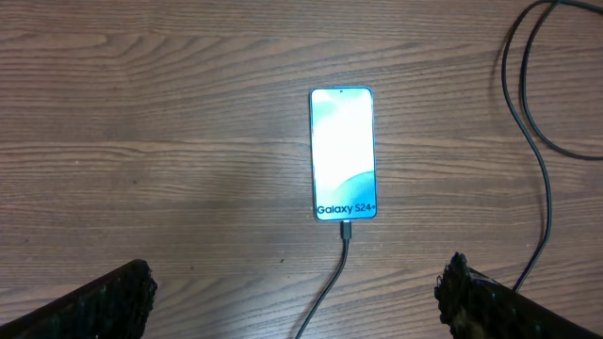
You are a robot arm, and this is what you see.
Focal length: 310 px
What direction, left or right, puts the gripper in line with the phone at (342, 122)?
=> right
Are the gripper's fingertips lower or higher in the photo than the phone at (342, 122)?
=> lower
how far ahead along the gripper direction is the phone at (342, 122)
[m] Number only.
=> 0.280
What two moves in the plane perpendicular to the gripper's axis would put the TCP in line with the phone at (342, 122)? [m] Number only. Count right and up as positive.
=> 0.047, -0.038
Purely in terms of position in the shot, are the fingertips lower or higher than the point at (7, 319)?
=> higher
